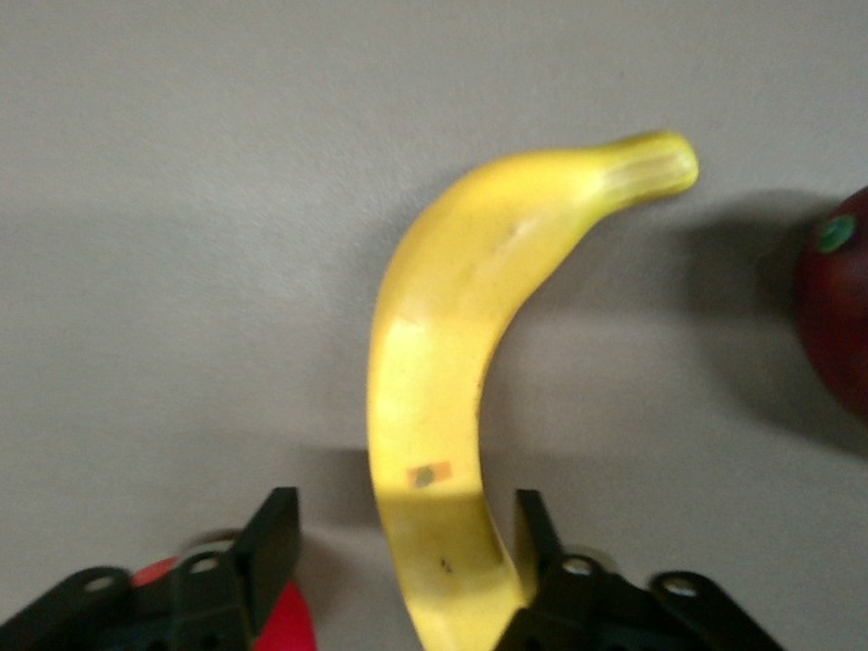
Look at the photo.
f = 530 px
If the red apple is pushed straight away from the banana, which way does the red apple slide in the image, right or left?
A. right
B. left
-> A
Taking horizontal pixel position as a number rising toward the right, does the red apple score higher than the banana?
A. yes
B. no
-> A
